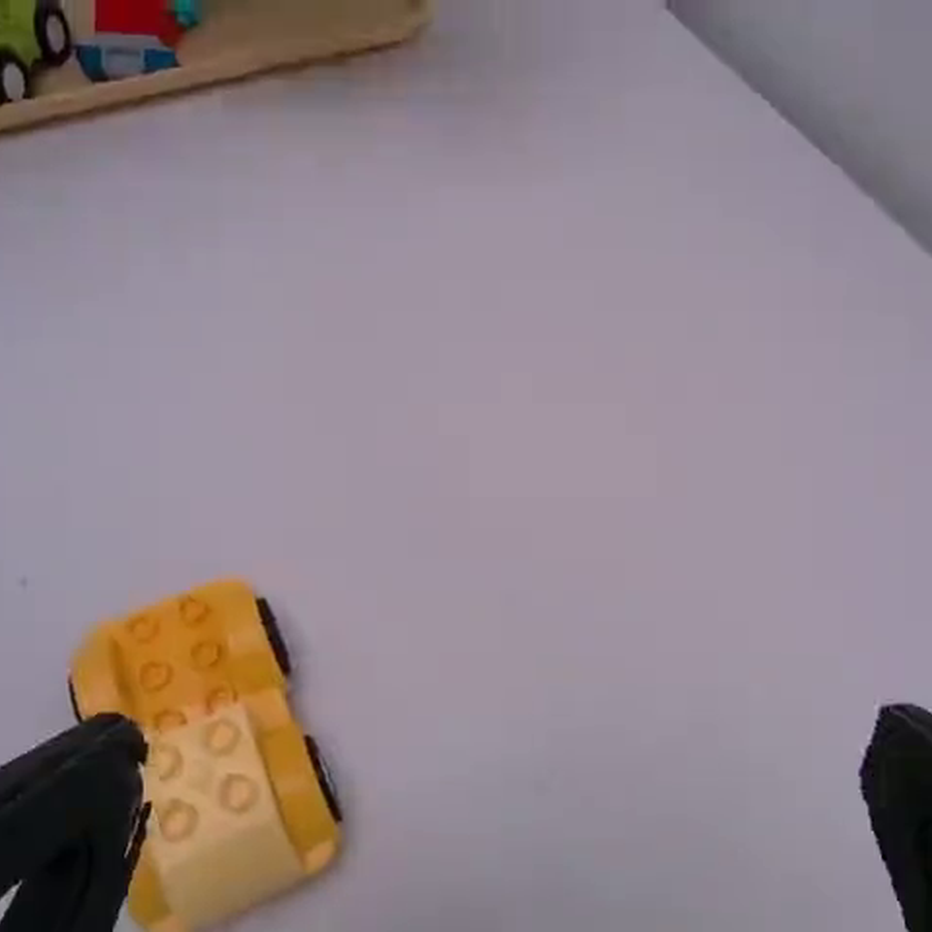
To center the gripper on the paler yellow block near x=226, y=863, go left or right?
left
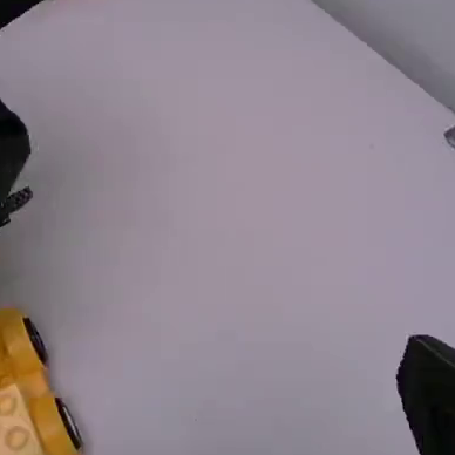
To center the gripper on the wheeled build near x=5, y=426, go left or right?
left
